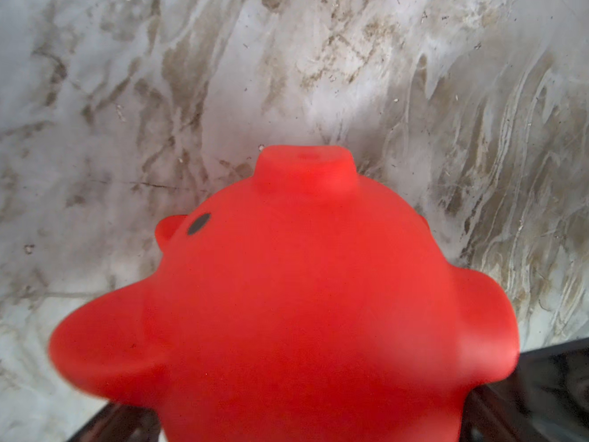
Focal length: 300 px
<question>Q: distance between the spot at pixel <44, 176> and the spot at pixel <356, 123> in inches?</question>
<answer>Roughly 5.4 inches.</answer>
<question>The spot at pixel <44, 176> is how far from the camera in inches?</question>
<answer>Close to 4.8 inches.</answer>
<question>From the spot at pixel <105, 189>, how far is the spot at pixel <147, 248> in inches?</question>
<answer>About 1.1 inches.</answer>
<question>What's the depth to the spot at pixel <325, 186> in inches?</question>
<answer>3.1 inches.</answer>
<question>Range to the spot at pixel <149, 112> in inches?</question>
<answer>Approximately 5.0 inches.</answer>
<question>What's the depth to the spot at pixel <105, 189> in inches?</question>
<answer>5.1 inches, roughly.</answer>
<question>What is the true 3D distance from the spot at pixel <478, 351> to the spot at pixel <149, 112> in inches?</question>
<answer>I'd say 5.4 inches.</answer>
